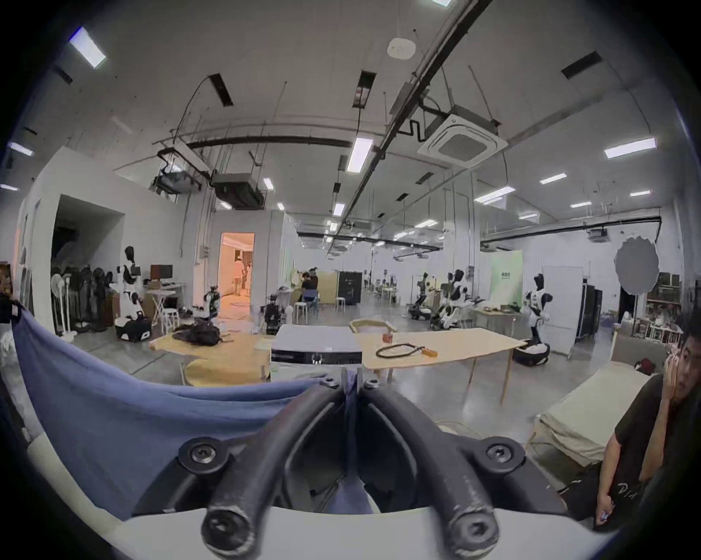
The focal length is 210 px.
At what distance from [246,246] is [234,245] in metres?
0.42

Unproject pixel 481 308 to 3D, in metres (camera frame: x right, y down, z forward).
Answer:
(2.944, 0.650, 4.063)

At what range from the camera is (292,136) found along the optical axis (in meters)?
3.08

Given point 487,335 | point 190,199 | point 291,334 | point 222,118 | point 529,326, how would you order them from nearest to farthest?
point 291,334 < point 487,335 < point 529,326 < point 222,118 < point 190,199

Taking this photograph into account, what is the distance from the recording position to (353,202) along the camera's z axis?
6463 millimetres

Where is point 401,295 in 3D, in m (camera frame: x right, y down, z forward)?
(1.958, 0.603, 7.796)

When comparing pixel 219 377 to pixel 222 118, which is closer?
pixel 219 377

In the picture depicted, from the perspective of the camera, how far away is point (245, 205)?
5376 mm

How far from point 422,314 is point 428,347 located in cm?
486.0

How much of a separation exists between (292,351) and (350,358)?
0.36m

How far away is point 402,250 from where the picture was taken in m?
8.27

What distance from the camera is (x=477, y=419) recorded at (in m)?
1.50

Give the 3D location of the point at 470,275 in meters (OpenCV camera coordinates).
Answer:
(3.806, -0.162, 5.887)

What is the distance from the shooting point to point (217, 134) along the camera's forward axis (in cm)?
393.6

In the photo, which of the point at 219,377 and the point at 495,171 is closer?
the point at 219,377

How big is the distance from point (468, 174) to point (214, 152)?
816.3 centimetres

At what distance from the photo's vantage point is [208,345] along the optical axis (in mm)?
1247

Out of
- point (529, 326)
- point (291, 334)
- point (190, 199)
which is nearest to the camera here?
point (291, 334)

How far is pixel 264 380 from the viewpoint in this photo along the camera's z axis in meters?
1.47

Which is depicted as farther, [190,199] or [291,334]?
[190,199]

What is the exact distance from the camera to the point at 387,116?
401.5 centimetres

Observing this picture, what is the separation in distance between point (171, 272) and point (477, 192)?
9929 mm

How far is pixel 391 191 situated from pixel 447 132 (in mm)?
6681
